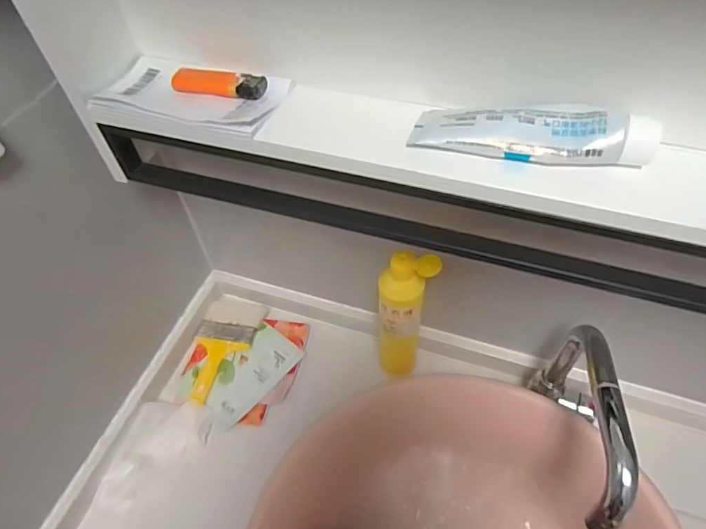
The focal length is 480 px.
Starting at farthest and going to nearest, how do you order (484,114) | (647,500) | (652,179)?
(647,500) > (652,179) > (484,114)

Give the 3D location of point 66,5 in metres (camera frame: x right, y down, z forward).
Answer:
(-0.230, -0.207, 0.390)

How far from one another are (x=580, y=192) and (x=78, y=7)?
1.499 ft

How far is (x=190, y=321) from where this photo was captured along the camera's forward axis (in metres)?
0.719

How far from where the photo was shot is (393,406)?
0.611m

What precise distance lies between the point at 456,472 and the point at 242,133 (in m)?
0.499

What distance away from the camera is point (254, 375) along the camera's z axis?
2.227 ft

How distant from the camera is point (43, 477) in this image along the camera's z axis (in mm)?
544

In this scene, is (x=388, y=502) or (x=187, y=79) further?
(x=388, y=502)

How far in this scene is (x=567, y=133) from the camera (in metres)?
0.335

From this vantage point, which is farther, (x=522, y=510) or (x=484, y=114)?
(x=522, y=510)

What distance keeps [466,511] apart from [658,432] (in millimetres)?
272

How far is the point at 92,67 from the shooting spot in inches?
17.02

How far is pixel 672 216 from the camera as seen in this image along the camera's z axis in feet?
1.309

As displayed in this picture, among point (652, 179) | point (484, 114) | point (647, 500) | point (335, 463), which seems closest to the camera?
point (484, 114)

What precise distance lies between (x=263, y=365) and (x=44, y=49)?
0.453 metres

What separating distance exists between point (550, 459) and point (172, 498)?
0.465 metres

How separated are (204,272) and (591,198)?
55.4 cm

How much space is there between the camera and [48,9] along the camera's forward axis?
1.243ft

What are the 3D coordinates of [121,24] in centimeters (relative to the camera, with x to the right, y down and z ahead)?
(-21.0, -21.7, 43.9)

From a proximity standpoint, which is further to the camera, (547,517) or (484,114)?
(547,517)

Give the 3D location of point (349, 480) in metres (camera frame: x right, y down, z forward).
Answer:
(-0.004, 0.271, 0.586)

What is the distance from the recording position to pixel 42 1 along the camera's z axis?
0.371m
